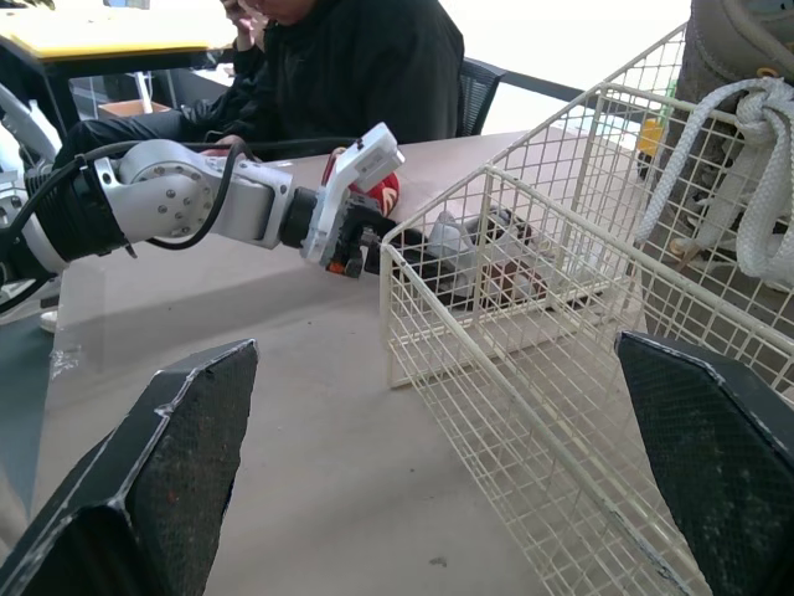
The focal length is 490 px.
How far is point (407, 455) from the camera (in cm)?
28.2
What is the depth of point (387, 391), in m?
0.323
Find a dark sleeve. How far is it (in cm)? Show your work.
Position in the image: (412, 49)
Edge pixels: (360, 72), (459, 72)
Size in the image = 459 − 360 = 99 px
Real size ≈ 16.6 cm
Depth = focal length × real size / size in the image = 490 × 16.6 / 99 = 82.2 cm
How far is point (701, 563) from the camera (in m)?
0.074
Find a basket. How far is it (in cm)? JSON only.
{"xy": [500, 325], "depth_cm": 38.0}
